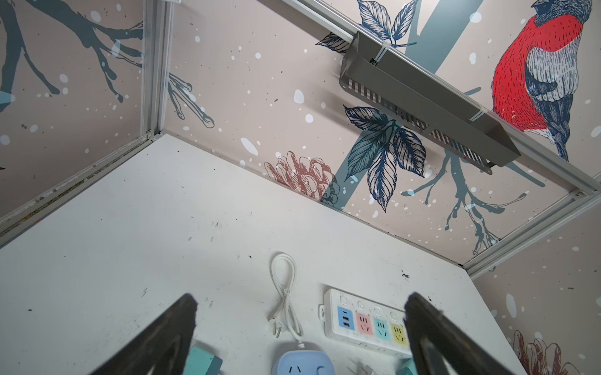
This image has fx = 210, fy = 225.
From the hand's current position, the power strip is to the right.
The light blue plug at pixel (299, 361) lies roughly 0.301 m from the fingertips.
In the eye-in-hand camera, the up/down gap between the gripper's aim and the power strip is 0.327 m down.
